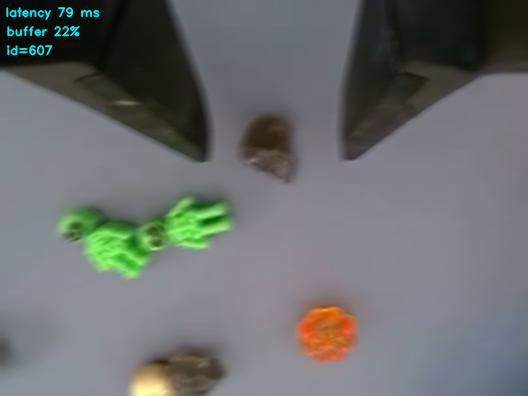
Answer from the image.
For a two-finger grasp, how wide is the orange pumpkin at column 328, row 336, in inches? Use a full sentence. The orange pumpkin at column 328, row 336 is approximately 0.9 inches in width.
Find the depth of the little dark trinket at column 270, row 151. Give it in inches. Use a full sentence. Judging by eye, the little dark trinket at column 270, row 151 is 5.0 inches from the camera.
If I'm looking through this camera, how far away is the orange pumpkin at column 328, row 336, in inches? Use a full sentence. The orange pumpkin at column 328, row 336 appears at a camera distance of 5.6 inches.
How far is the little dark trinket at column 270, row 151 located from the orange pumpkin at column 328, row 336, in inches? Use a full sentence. The vector from the little dark trinket at column 270, row 151 to the orange pumpkin at column 328, row 336 has a length of 3.0 inches.
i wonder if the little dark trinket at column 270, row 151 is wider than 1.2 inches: No.
